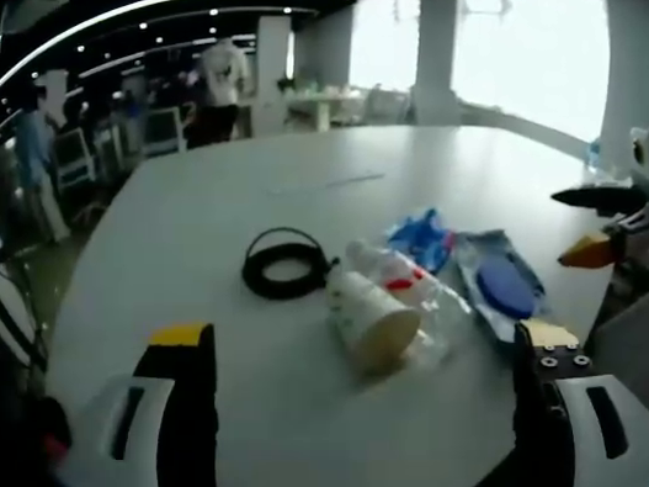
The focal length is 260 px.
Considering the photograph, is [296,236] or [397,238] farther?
[296,236]

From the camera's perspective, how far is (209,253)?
0.38m

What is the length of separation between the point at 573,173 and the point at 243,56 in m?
2.97

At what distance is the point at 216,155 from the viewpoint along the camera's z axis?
2.725 feet

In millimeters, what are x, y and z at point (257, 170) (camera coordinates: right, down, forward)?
(-186, -193, 681)

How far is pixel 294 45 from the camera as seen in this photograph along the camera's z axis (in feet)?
16.83

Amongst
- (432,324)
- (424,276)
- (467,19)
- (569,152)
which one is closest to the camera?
(432,324)

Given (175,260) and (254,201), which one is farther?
(254,201)

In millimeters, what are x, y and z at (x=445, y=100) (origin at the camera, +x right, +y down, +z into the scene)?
(794, -961, 1434)

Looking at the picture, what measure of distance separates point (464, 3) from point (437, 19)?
0.46 m

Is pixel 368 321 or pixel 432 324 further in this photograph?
pixel 432 324

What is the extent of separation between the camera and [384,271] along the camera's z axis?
0.878 ft

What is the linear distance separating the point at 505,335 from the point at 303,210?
0.39m

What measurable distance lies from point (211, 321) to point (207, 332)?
20.7cm

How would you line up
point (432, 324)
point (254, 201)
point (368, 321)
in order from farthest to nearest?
point (254, 201) → point (432, 324) → point (368, 321)

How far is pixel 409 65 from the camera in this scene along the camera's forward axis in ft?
9.16

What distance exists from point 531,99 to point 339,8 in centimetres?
419.6

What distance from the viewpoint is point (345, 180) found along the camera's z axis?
23.86 inches

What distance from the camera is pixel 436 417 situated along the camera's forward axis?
6.95 inches

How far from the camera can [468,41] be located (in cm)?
185.1

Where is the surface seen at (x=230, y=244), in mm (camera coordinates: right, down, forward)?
(-150, 4, 400)

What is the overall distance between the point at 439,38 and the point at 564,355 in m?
3.45

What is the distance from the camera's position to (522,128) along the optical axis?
1685mm
